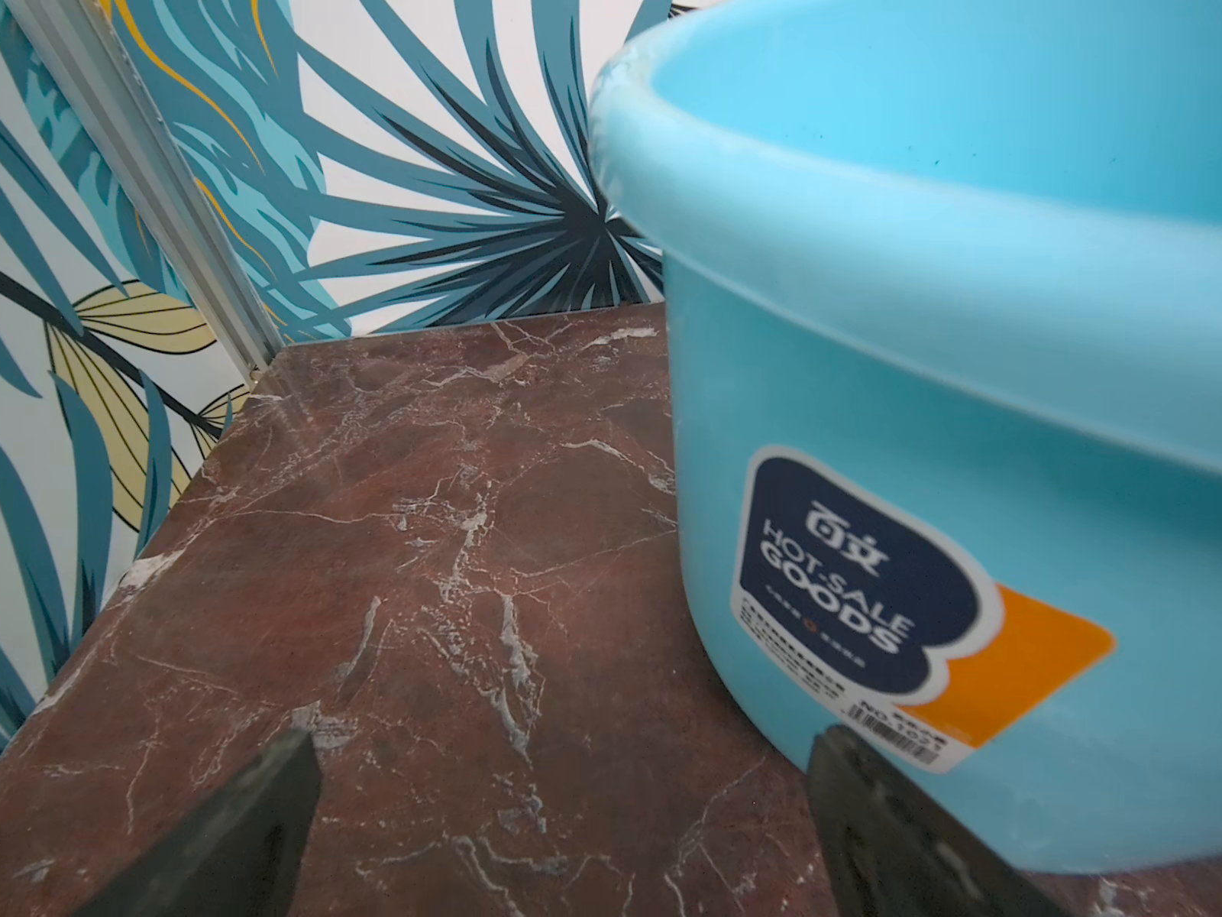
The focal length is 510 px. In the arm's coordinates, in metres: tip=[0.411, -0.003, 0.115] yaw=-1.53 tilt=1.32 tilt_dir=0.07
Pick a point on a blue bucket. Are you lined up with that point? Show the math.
Blue bucket: at (962, 205)
Going straight down, the gripper lands at: (592, 883)
Error right in the image ≈ 0.052 m
Error up in the image ≈ 0.021 m
Image right, in the arm's axes = (cos(yaw), sin(yaw)) = (cos(-1.53), sin(-1.53)) = (0.041, -0.999)
Image up, in the arm's axes = (-sin(yaw), cos(yaw)) = (0.999, 0.041)
Move = error right * image right + error up * image up = 0.052 * (0.041, -0.999) + 0.021 * (0.999, 0.041) = (0.023, -0.051) m
Target = tip + move = (0.411, -0.003) + (0.023, -0.051) = (0.434, -0.054) m
Distance to move = sqrt(0.023^2 + (-0.051)^2) = 0.056 m
Lined up (within 0.02 m)? 0.056 >= 0.02, so no
